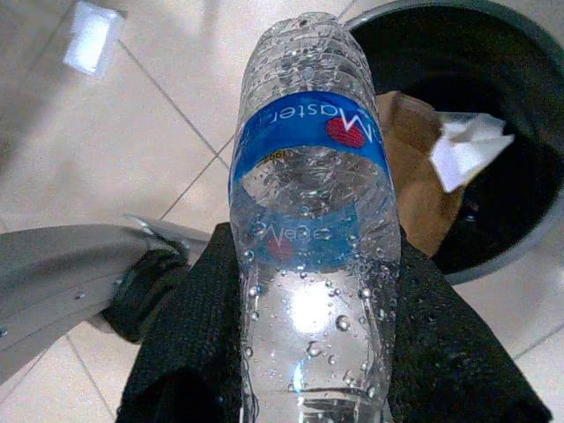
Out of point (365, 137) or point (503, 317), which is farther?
point (503, 317)

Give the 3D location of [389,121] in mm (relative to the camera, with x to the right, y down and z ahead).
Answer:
(126, -101, 417)

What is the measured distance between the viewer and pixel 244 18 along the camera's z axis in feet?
2.16

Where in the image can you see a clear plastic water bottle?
[314,247]

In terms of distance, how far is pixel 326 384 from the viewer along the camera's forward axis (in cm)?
6.5

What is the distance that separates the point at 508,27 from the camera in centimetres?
28.1

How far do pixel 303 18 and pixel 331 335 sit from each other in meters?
0.11

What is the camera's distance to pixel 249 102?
10.8 cm

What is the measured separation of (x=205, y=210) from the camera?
67.5 centimetres

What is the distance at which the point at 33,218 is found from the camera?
2.848 feet

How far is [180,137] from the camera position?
2.310 ft

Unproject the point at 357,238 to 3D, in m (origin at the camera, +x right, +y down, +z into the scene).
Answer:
(0.016, 0.006, 0.074)

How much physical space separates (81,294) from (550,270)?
545mm

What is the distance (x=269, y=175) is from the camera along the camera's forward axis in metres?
0.08

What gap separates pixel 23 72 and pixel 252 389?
1.13 metres

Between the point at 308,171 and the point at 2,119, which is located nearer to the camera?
the point at 308,171

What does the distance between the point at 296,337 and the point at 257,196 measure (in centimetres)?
3.2

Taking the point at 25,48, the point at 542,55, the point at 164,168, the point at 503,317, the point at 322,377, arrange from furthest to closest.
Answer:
1. the point at 25,48
2. the point at 164,168
3. the point at 503,317
4. the point at 542,55
5. the point at 322,377
